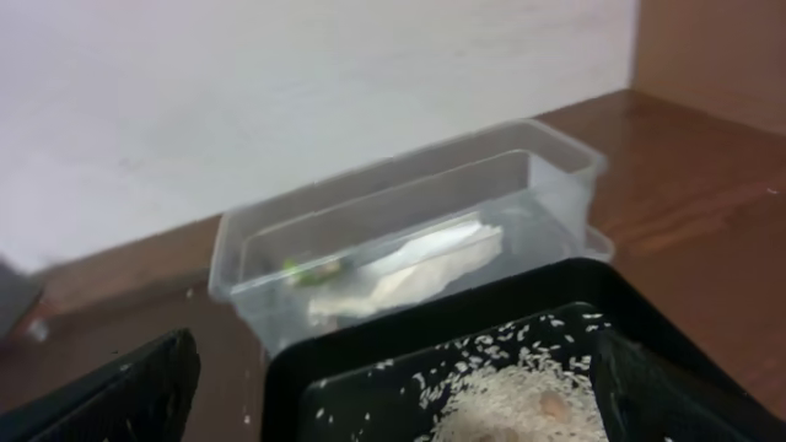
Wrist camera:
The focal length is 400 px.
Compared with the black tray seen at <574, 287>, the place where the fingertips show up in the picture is lower.
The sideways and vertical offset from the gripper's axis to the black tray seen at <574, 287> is 5.9 in right and 4.5 in down.
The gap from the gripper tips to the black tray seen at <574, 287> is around 10.8 in.
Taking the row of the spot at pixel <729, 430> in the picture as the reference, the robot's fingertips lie above it.
